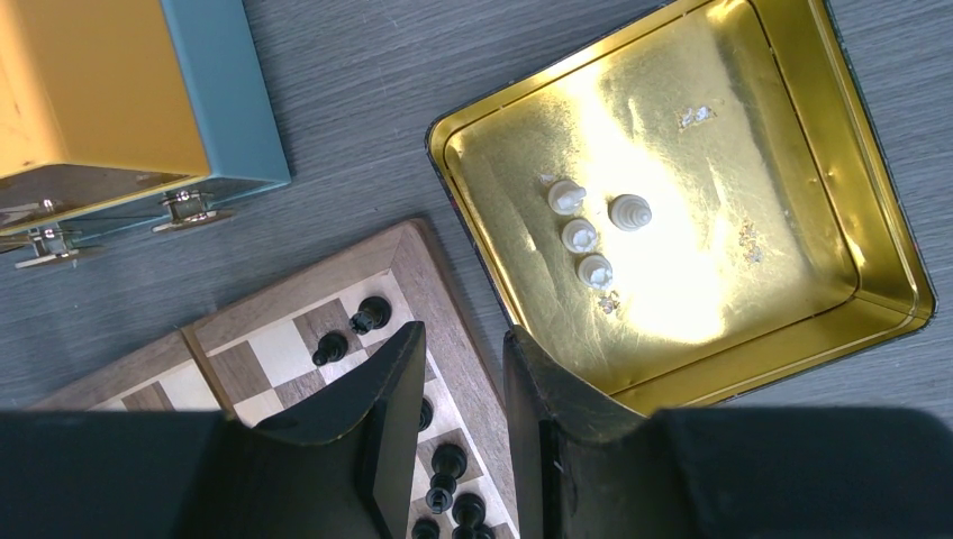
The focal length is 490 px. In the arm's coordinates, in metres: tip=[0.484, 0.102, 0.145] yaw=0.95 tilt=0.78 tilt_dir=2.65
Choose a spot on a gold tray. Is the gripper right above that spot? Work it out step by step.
Gold tray: pixel (772, 275)
Where the gripper would land: (491, 284)
Offset right in the image ≈ 0.149 m
Offset up in the image ≈ 0.007 m
Image right, in the arm's axes = (cos(yaw), sin(yaw)) = (cos(0.95), sin(0.95)) = (0.582, 0.813)
Image up, in the arm's axes = (-sin(yaw), cos(yaw)) = (-0.813, 0.582)
Move = offset right × image right + offset up × image up = 0.149 × (0.582, 0.813) + 0.007 × (-0.813, 0.582) = (0.081, 0.125) m
Target = tip + move = (0.484, 0.102) + (0.081, 0.125) = (0.565, 0.227) m
Length of the move = √(0.081² + 0.125²) = 0.149 m
Lined up (within 0.02 m)? 0.149 ≥ 0.02, so no
